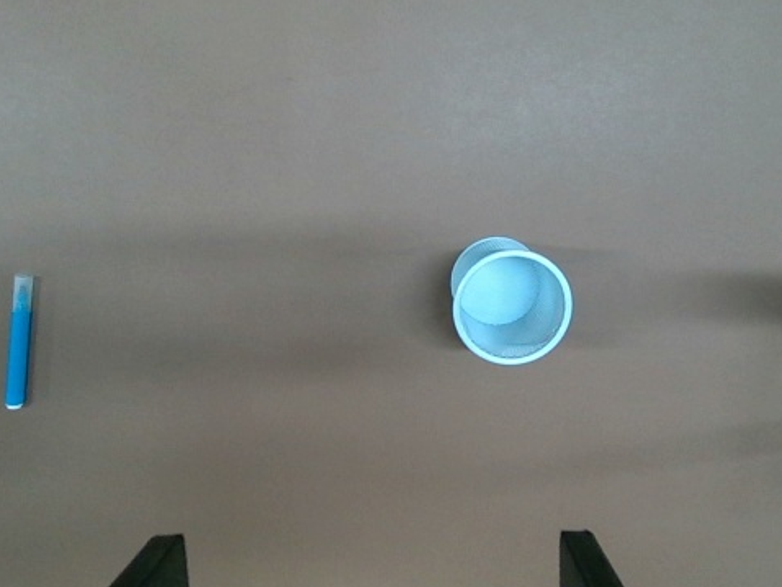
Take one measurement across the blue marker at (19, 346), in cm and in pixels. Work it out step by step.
True span ≈ 12.9 cm
Endpoints: (15, 409), (24, 276)
Span in pixels = √((24 - 15)² + (409 - 276)²) = 133 px
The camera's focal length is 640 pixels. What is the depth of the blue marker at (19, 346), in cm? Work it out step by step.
Depth = focal length · true span / span in pixels = 640 · 12.9 / 133 = 62.1 cm
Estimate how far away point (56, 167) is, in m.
0.56
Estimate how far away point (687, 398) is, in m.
0.60
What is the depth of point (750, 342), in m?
0.58
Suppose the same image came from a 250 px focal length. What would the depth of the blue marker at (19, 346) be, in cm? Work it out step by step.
Depth = focal length · true span / span in pixels = 250 · 12.9 / 133 = 24.2 cm
